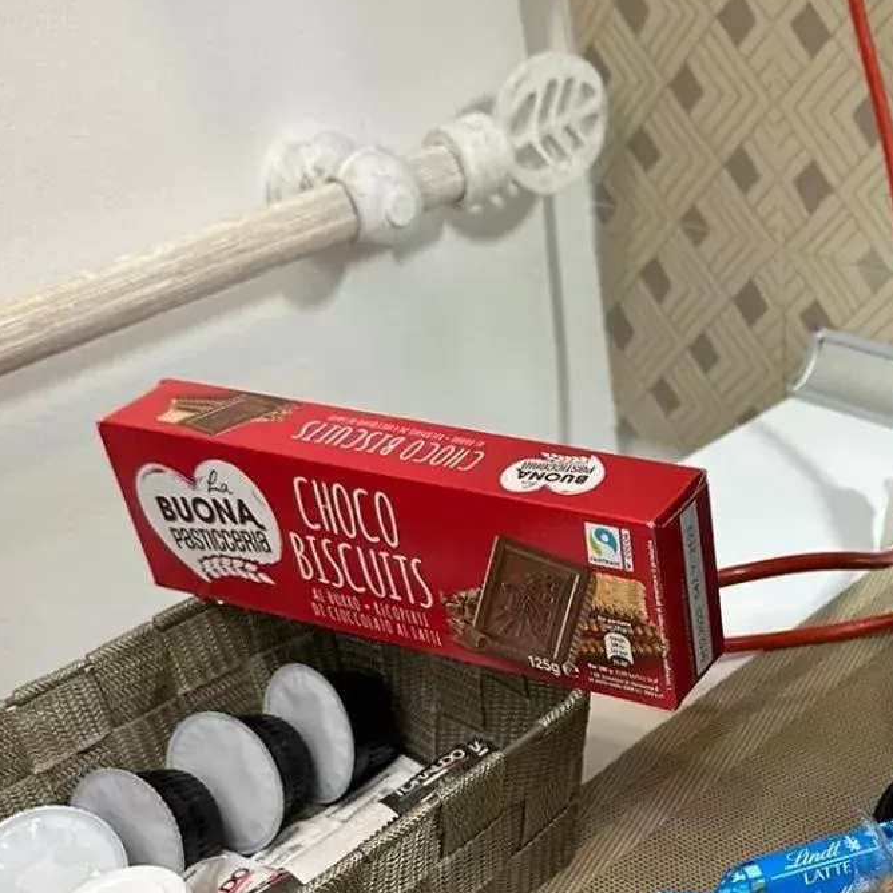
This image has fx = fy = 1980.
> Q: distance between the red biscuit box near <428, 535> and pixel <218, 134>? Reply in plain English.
The distance of the red biscuit box near <428, 535> from pixel <218, 134> is about 300 mm.
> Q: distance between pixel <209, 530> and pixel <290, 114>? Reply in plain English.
The distance of pixel <209, 530> from pixel <290, 114> is about 270 mm.
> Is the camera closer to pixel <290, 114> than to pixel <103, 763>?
no
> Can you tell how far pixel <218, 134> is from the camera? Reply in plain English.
The distance between the lens and pixel <218, 134> is 756 mm.
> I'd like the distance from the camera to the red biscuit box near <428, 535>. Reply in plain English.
The red biscuit box near <428, 535> is at a depth of 534 mm.
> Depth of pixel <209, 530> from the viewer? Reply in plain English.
From the look of it, pixel <209, 530> is 577 mm from the camera.
